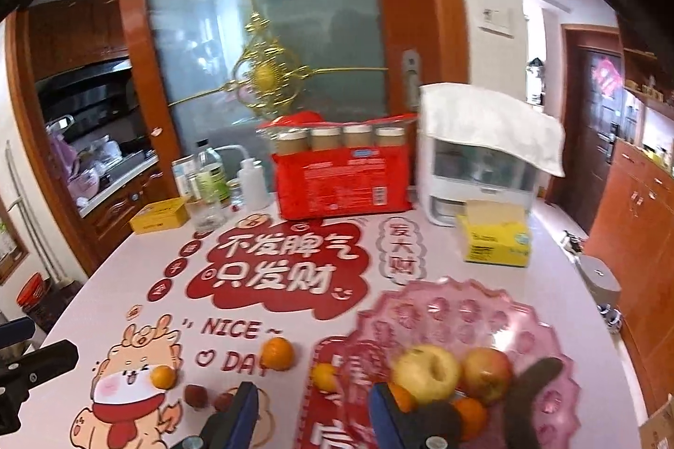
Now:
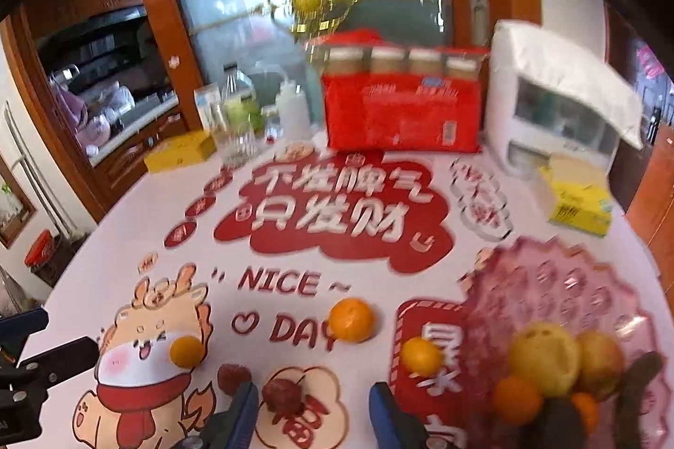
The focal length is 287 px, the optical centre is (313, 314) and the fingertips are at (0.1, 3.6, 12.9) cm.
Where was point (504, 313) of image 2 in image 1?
[394, 341]
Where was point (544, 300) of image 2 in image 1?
[437, 327]
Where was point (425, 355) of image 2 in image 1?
[331, 376]
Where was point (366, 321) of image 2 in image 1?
[289, 354]
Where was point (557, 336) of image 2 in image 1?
[430, 353]
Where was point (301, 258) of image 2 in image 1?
[248, 309]
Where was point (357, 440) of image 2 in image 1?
[279, 437]
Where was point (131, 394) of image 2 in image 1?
[120, 409]
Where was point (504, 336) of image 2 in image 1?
[395, 358]
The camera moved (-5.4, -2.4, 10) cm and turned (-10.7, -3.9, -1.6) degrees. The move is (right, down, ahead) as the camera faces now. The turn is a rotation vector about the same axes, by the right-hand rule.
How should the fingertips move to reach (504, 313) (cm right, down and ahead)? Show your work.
Match in image 1: (394, 341)
Lens distortion: too large to triangulate
Depth ≈ 21.3 cm
Right of the camera ≈ 16.9 cm
Down from the camera ≈ -0.1 cm
Offset = (right, down, depth) − fingertips = (16.9, -0.1, 21.3) − (0.1, 3.6, 12.9) = (16.8, -3.7, 8.4) cm
Between the fingers? no
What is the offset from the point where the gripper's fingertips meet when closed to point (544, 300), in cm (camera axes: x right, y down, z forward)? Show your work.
Match in image 1: (437, 327)
Lens distortion: too large to triangulate
Depth ≈ 21.8 cm
Right of the camera ≈ 23.2 cm
Down from the camera ≈ -1.4 cm
Offset = (right, down, depth) − fingertips = (23.2, -1.4, 21.8) − (0.1, 3.6, 12.9) = (23.1, -5.0, 8.9) cm
Between the fingers? no
